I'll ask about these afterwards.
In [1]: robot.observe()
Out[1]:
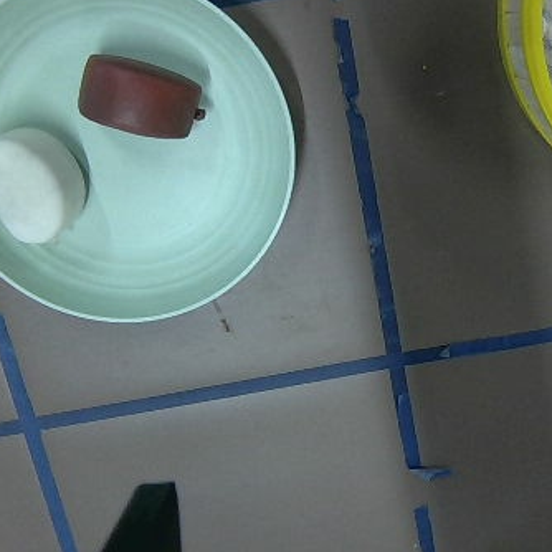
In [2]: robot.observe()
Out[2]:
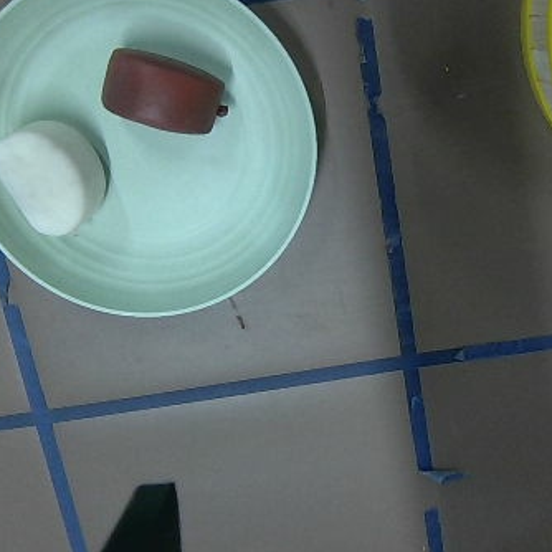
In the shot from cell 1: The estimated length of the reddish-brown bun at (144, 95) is 6.7 centimetres.
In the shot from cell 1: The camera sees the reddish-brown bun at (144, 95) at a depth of 40.1 centimetres.
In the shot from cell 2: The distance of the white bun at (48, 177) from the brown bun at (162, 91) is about 7.9 centimetres.
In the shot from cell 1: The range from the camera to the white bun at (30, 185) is 41.4 centimetres.
